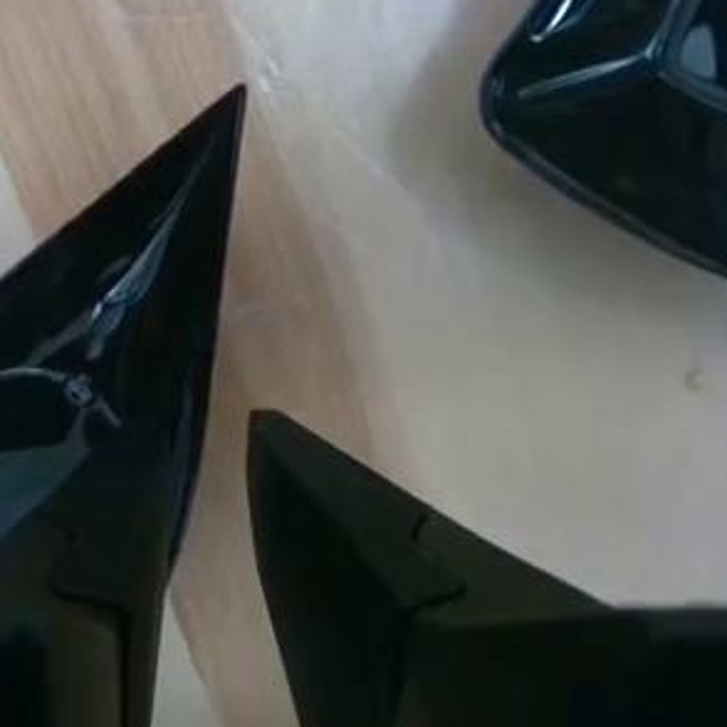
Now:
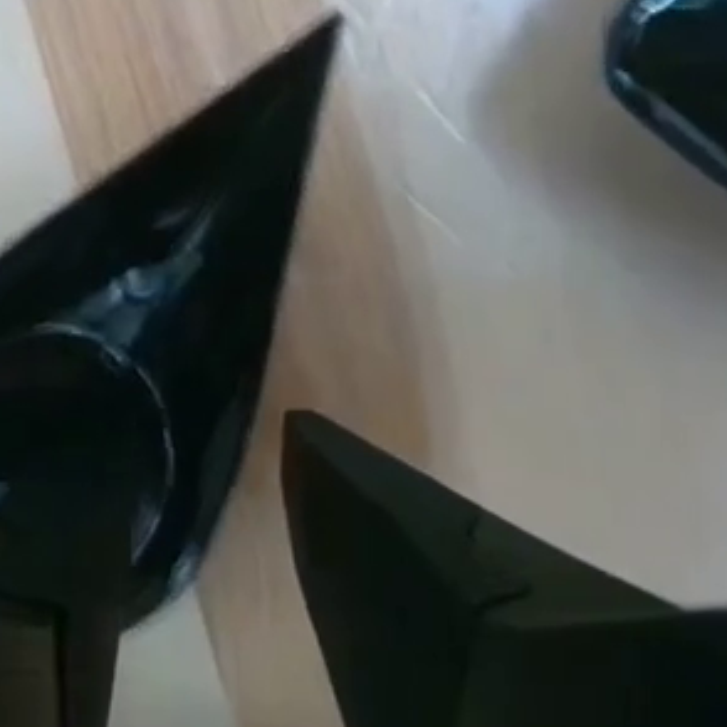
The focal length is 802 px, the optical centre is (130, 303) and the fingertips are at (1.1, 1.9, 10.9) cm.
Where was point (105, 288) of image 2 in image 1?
[64, 331]
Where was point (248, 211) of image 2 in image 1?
[186, 257]
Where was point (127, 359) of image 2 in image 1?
[89, 394]
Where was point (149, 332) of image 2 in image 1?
[108, 367]
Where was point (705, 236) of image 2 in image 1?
[605, 250]
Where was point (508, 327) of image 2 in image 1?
[433, 339]
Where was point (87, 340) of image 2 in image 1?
[50, 380]
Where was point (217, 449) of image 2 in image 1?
[176, 466]
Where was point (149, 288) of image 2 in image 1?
[100, 332]
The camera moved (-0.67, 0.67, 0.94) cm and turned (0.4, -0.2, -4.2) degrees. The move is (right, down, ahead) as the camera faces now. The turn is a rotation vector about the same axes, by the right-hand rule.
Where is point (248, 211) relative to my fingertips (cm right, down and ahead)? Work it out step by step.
Match in image 1: (186, 257)
Lens distortion: small
Corrected for the turn = (186, 257) rotated by (-0.4, 0.2, 4.2) degrees = (192, 267)
Disparity in x = 192 - 248 = -56 px
Pixels from centre = 192 - 130 = 62 px
Depth = (focal length · move right - pixels from centre · move ahead) / disparity = (802 · (-0.67) - 62 · 0.94) / (-56) = (-537.34 - 58.28) / (-56) = -595.62 / (-56) = 10.6 cm
Right of the camera = (x - centre x) · depth / focal length = (248 - 130) · 10.6 / 802 = 1.6 cm
Down from the camera = (y - centre y) · depth / focal length = (211 - 303) · 10.6 / 802 = -1.2 cm
From the fingertips = (right, down, depth) - fingertips = (1.6, -1.2, 10.6) - (1.1, 1.9, 10.9) = (0.5, -3.1, -0.3) cm
Would the fingertips close on that exact spot? no
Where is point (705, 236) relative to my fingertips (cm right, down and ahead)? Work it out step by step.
Match in image 1: (605, 250)
Lens distortion: small
Corrected for the turn = (605, 250) rotated by (-0.4, 0.2, 4.2) degrees = (611, 291)
Disparity in x = 611 - 705 = -94 px
Pixels from centre = 611 - 130 = 481 px
Depth = (focal length · move right - pixels from centre · move ahead) / disparity = (802 · (-0.67) - 481 · 0.94) / (-94) = (-537.34 - 452.14) / (-94) = -989.48 / (-94) = 10.5 cm
Right of the camera = (x - centre x) · depth / focal length = (705 - 130) · 10.5 / 802 = 7.5 cm
Down from the camera = (y - centre y) · depth / focal length = (236 - 303) · 10.5 / 802 = -0.9 cm
From the fingertips = (right, down, depth) - fingertips = (7.5, -0.9, 10.5) - (1.1, 1.9, 10.9) = (6.4, -2.8, -0.4) cm
Would the fingertips close on that exact spot? no
